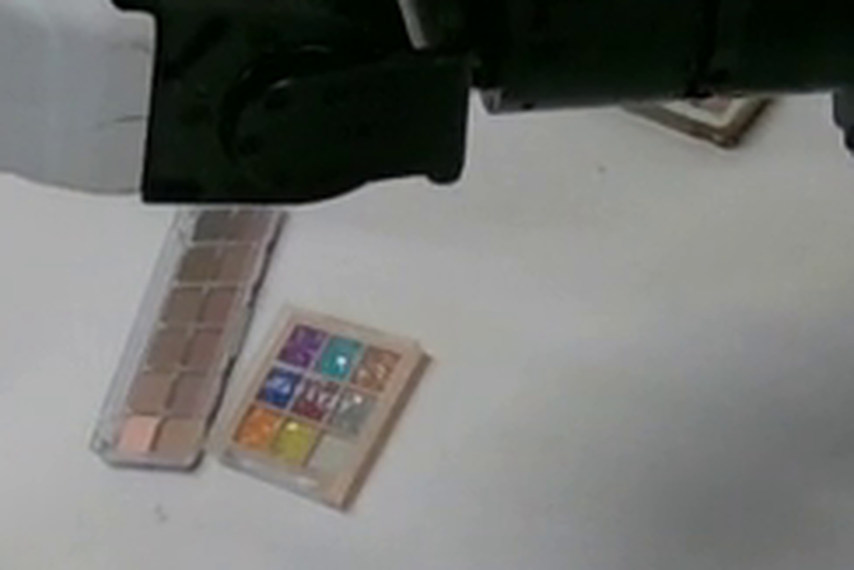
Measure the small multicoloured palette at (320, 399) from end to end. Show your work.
Actual size ≈ 7.1 cm
Edges: (277, 482), (358, 327)
Size in pixels = √((358 - 277)² + (482 - 327)²) = 175 px
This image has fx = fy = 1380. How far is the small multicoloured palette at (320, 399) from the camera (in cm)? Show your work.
Depth = focal length · actual size / size in pixels = 1380 · 7.1 / 175 = 56.0 cm
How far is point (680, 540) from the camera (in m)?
0.454
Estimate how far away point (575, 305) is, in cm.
51.4
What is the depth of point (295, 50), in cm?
29.3
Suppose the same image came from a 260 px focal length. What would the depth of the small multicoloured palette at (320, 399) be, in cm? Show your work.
Depth = focal length · actual size / size in pixels = 260 · 7.1 / 175 = 10.5 cm
